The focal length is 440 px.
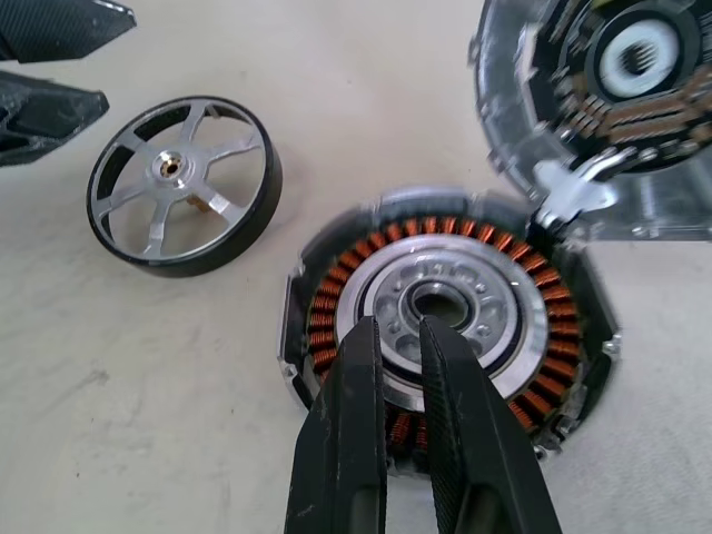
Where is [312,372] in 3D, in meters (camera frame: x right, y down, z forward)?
(-0.011, 0.031, 0.128)

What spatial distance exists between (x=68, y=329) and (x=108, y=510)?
76mm

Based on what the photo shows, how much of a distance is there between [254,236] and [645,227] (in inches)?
5.15

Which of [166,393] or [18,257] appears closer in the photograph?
[166,393]

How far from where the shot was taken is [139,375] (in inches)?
6.00

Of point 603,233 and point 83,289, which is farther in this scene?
point 83,289

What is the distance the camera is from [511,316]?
0.389 feet

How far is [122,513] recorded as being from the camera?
12.3cm

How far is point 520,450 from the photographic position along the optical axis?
6.3cm

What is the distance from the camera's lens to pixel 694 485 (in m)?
0.112

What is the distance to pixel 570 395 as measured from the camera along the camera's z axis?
0.364 ft

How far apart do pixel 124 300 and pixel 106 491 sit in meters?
0.074

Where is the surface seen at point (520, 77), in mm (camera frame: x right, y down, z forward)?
(49, -54, 126)

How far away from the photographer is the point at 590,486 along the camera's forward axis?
115 mm

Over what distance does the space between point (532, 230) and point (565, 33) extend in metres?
0.055

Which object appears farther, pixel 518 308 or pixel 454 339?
pixel 518 308

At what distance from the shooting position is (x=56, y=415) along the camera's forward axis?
0.147 meters
